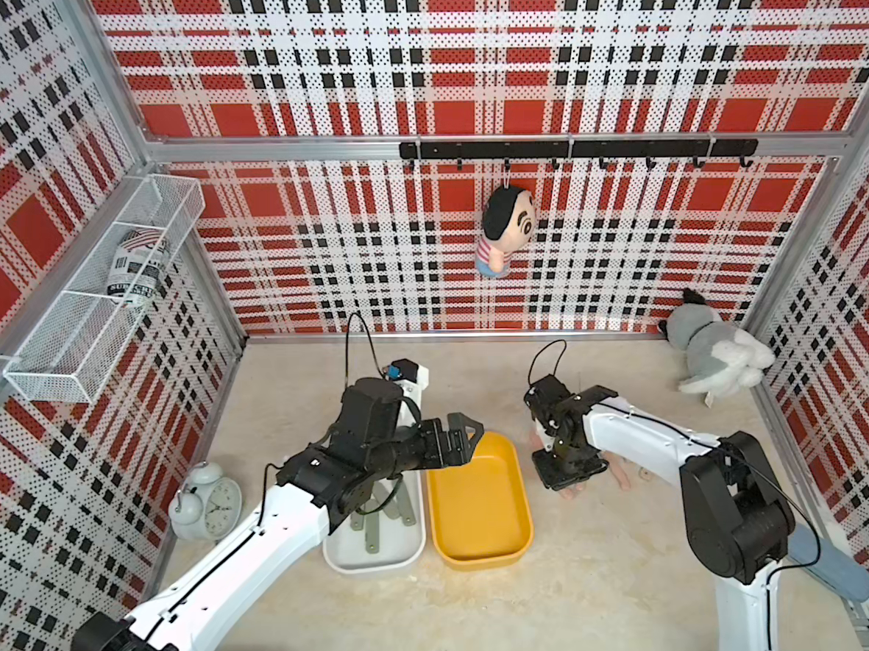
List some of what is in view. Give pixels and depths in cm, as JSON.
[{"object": "grey white plush toy", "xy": [723, 359], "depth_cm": 104.1}]
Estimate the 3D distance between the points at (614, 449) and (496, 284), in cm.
61.3
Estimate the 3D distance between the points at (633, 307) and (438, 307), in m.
0.450
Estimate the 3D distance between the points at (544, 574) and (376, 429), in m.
0.453
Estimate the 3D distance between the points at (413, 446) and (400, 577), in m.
0.325
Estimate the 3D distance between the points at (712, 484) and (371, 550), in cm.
58.4
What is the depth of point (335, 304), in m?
1.228
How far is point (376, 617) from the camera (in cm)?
85.0
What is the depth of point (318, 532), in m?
0.534
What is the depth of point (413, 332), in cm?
129.4
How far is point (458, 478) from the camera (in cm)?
99.8
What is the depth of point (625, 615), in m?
0.852
